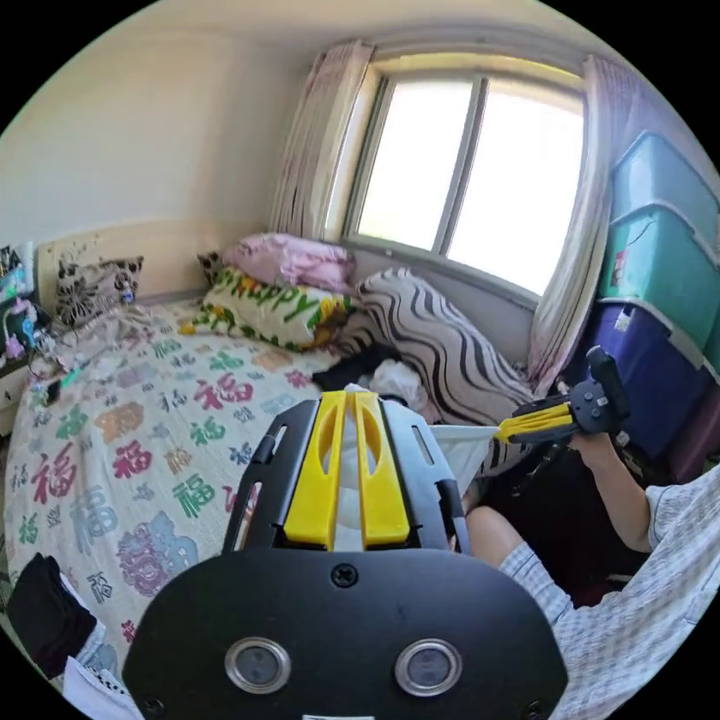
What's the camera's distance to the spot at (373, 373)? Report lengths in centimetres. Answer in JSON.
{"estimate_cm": 112.4}
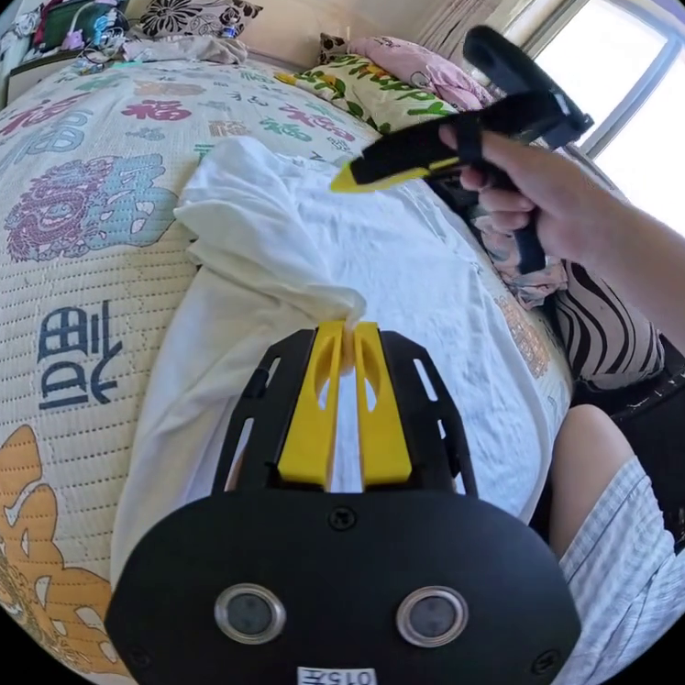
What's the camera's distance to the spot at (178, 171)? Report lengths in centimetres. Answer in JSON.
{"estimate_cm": 25.5}
